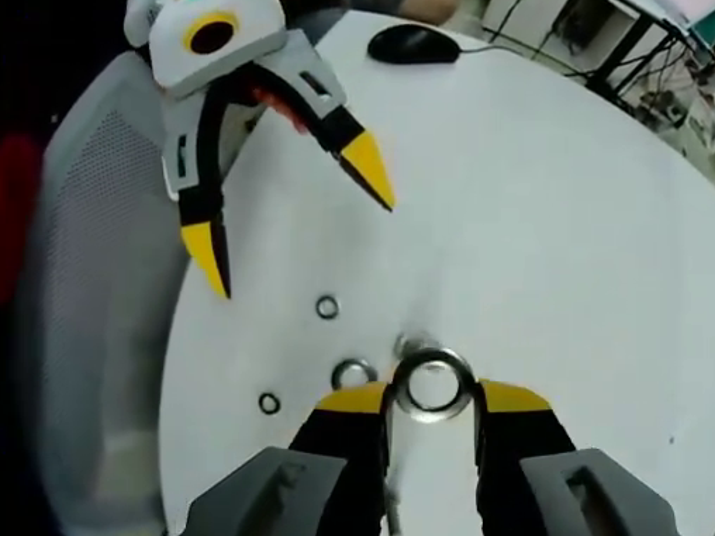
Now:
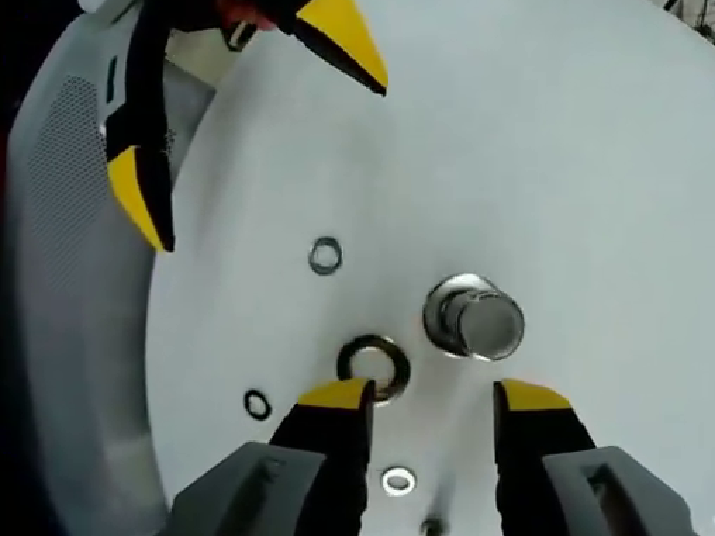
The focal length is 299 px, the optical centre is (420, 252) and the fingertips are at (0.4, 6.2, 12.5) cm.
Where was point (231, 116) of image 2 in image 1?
[252, 180]
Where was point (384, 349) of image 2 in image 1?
[365, 369]
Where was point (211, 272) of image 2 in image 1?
[236, 307]
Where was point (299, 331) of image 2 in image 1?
[306, 354]
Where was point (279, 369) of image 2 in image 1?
[289, 378]
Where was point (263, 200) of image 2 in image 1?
[281, 259]
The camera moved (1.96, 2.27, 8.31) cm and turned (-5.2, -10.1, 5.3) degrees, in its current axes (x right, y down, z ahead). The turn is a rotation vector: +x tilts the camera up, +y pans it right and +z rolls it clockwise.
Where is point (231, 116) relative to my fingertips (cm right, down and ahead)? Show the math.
Match in image 1: (252, 180)
Lens distortion: too large to triangulate
Estimated depth ≈ 16.4 cm
Right of the camera ≈ -13.4 cm
Down from the camera ≈ -9.7 cm
From the fingertips = (right, down, depth) − fingertips = (-13.4, -9.7, 16.4) − (0.4, 6.2, 12.5) = (-13.8, -15.9, 3.9) cm
Would the fingertips close on that exact spot? no
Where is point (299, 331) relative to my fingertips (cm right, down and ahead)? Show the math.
Match in image 1: (306, 354)
Lens distortion: large, but it mostly cancels out here
Corrected for the turn = (306, 354) rotated by (5.2, 10.1, -5.3) degrees = (373, 328)
Shift in x = 373 − 299 = 74 px
Pixels from centre = 373 − 420 = -47 px
Depth = (focal length × move right − pixels from centre × move ahead) / shift = (299 × 1.96 − (-47) × 8.31) / 74 = (586.04 − (-390.57)) / 74 = 976.61 / 74 = 13.2 cm
Right of the camera ≈ -5.9 cm
Down from the camera ≈ 3.8 cm
From the fingertips = (right, down, depth) − fingertips = (-5.9, 3.8, 13.2) − (0.4, 6.2, 12.5) = (-6.3, -2.4, 0.7) cm
Would the fingertips close on that exact spot? no
